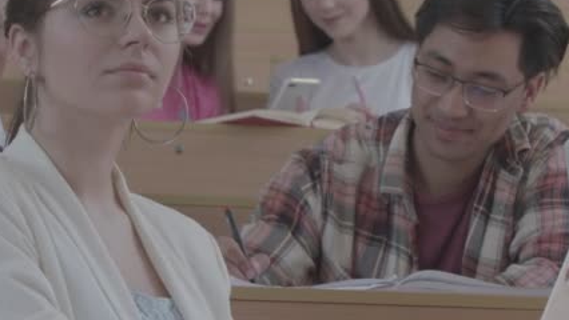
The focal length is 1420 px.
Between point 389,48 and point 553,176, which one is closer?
point 553,176

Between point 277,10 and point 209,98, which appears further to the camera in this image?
point 277,10

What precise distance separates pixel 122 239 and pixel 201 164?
1606 millimetres

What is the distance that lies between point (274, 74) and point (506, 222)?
1635mm

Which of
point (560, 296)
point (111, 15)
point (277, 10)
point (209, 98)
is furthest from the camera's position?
point (277, 10)

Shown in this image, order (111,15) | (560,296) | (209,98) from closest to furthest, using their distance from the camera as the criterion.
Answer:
(560,296) < (111,15) < (209,98)

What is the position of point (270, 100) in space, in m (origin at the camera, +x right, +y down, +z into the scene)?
(-0.04, -0.15, 3.61)

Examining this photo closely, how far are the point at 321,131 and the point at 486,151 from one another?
0.88 meters

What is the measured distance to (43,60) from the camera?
132 centimetres

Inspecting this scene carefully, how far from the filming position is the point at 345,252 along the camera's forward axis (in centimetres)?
209

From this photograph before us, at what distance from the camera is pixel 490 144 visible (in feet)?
6.95

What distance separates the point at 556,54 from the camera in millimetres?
2120

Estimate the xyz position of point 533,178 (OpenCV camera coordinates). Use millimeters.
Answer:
(369, 27, 2104)

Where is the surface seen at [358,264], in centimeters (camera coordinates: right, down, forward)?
(11, 15, 209)

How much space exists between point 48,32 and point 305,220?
86 cm

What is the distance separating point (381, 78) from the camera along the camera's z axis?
11.5 feet

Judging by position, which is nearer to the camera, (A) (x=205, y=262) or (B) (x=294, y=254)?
(A) (x=205, y=262)

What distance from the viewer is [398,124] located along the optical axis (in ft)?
7.11

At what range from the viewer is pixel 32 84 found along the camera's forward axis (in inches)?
53.6

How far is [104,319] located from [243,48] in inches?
148

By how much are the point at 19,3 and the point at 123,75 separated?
0.51ft

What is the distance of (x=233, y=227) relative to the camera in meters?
2.10

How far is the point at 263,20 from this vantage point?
17.1 ft
